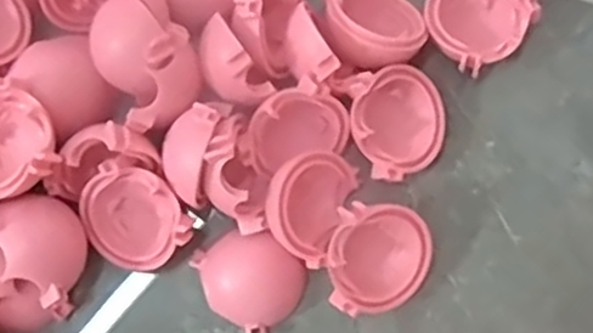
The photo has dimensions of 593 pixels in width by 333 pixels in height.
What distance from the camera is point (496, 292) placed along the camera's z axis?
22.4 centimetres

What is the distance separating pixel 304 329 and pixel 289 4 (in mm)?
95

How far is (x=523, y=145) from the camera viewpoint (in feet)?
0.764

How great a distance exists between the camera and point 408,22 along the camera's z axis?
0.746 feet

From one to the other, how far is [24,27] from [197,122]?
64 mm

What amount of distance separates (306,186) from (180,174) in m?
0.036

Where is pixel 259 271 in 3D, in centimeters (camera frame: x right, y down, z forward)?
(-1.0, 2.9, 21.5)

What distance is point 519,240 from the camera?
22.8cm

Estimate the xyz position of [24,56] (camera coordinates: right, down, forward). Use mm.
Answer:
(-77, -31, 216)

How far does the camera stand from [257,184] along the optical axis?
8.52 inches

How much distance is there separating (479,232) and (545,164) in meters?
0.028

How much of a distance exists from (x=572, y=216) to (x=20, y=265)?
0.508 ft

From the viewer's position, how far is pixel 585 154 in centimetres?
23.3

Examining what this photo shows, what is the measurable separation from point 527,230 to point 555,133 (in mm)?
31

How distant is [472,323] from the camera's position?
223mm

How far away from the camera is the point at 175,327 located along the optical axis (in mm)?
220

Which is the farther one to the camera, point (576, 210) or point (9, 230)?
point (576, 210)

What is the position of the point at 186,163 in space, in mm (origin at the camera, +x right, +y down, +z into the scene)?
(-29, -1, 206)

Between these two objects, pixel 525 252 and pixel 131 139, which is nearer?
pixel 131 139

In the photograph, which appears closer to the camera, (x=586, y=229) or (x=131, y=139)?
(x=131, y=139)

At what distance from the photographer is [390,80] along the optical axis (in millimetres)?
219
